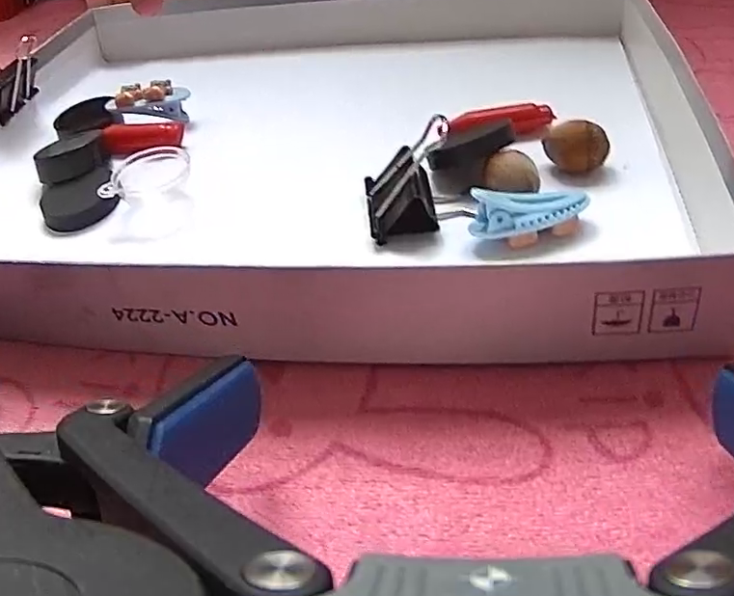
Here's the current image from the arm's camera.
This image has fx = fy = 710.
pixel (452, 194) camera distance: 0.241 m.
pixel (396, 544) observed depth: 0.153 m.
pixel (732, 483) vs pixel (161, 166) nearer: Pixel (732, 483).
